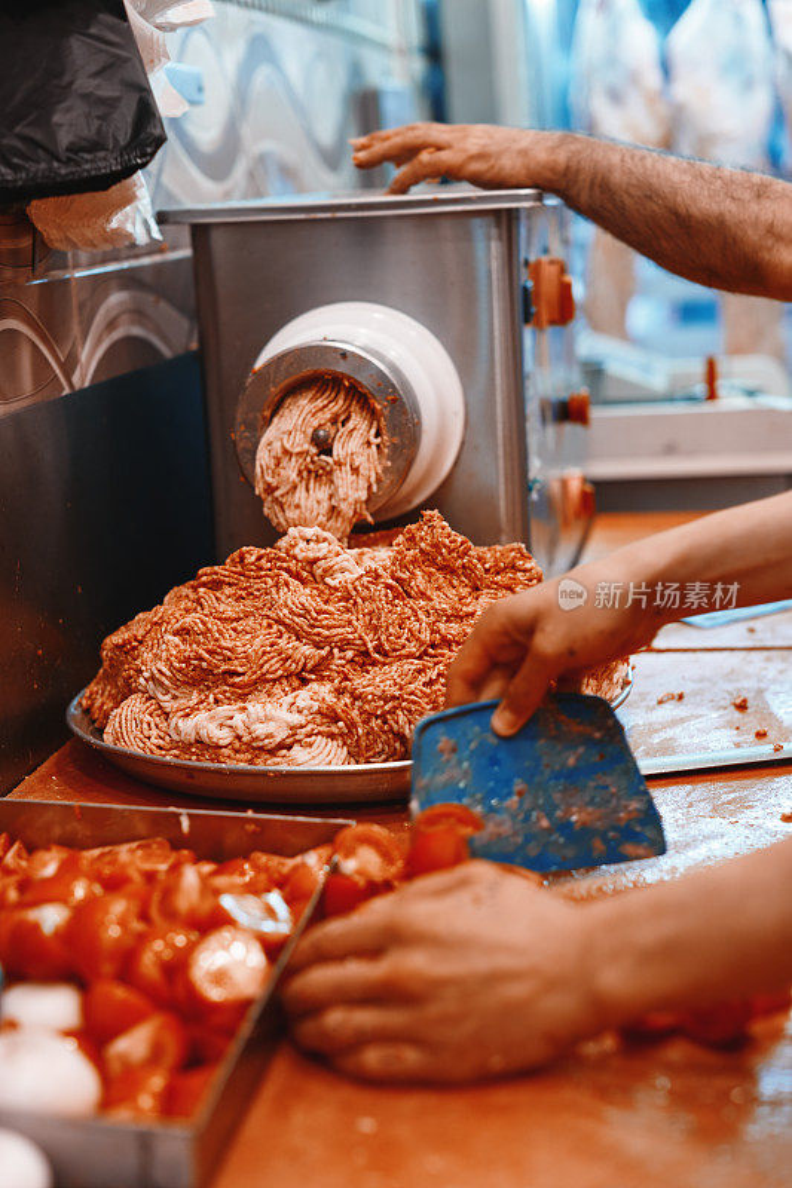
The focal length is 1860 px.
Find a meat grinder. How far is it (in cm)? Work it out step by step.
Location: (404, 346)
Edges: (167, 219), (583, 444)
Apparent span = √((583 − 167)² + (444 − 219)²) = 473 px
True span ≈ 46.1 cm
Depth = focal length × true span / apparent span = 1860 × 46.1 / 473 = 181.3 cm
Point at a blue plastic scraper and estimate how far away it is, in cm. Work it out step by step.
Location: (540, 783)
Edges: (415, 747), (661, 824)
Apparent span = √((661 − 415)² + (824 − 747)²) = 258 px
True span ≈ 19.3 cm
Depth = focal length × true span / apparent span = 1860 × 19.3 / 258 = 139.1 cm
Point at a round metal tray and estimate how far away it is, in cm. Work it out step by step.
Location: (257, 777)
Edges: (70, 728), (623, 701)
Apparent span = √((623 − 70)² + (728 − 701)²) = 554 px
True span ≈ 45.0 cm
Depth = focal length × true span / apparent span = 1860 × 45.0 / 554 = 151.1 cm
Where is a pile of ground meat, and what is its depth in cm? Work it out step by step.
Location: (306, 649)
Edges: (88, 712), (538, 578)
Apparent span = √((538 − 88)² + (712 − 578)²) = 470 px
True span ≈ 39.6 cm
Depth = focal length × true span / apparent span = 1860 × 39.6 / 470 = 156.7 cm
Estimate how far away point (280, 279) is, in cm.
183.0
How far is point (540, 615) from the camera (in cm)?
135.1
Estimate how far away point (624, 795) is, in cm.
139.8
